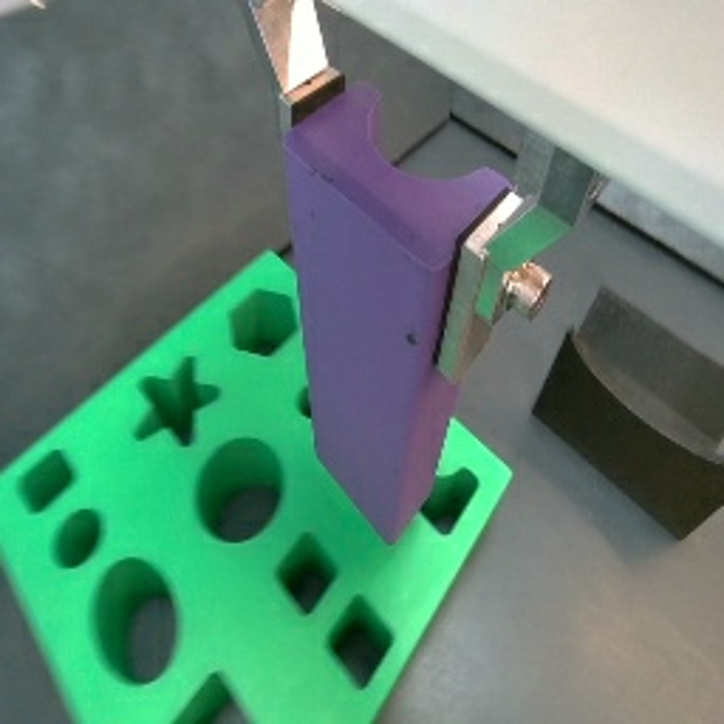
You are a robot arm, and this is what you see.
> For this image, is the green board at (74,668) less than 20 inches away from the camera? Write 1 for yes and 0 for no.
1
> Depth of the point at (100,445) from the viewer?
approx. 10.7 inches
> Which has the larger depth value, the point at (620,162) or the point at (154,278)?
the point at (154,278)
